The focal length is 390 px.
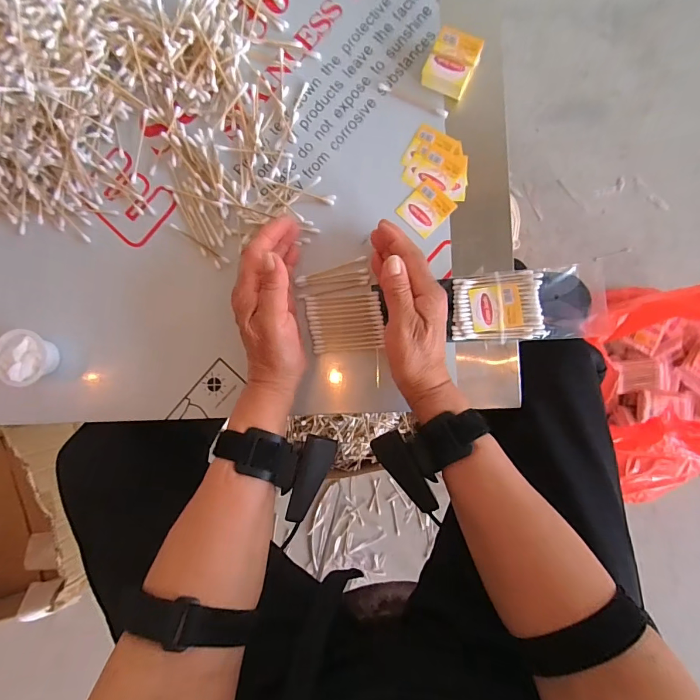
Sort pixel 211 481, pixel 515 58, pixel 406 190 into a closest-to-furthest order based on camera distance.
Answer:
pixel 211 481 → pixel 406 190 → pixel 515 58

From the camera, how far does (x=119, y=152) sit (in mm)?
396

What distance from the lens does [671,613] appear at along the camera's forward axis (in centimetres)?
75.5

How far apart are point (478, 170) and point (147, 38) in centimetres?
33.6

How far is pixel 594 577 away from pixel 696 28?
112.1 cm

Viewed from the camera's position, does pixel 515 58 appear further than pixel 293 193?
Yes

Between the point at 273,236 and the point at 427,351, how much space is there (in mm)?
163

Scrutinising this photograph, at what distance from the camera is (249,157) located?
1.250ft

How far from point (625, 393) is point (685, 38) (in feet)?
2.473

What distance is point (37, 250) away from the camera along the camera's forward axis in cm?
40.5

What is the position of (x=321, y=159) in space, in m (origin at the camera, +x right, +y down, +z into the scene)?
(-0.028, -0.187, 0.383)

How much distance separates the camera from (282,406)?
0.320m

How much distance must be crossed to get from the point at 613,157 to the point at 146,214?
2.874ft

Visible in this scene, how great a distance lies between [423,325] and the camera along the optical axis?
29.8 cm

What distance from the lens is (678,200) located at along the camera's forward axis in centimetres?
78.8

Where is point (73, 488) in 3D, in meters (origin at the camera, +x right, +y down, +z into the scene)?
(-0.269, 0.135, 0.380)

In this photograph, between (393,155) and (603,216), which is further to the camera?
(603,216)

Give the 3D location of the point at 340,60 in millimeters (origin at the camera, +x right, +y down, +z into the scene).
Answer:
(-9, -283, 382)

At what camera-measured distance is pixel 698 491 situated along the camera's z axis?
75.7 cm

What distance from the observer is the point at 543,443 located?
0.347 meters

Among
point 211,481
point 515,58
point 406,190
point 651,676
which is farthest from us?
point 515,58

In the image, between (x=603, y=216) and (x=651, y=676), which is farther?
(x=603, y=216)
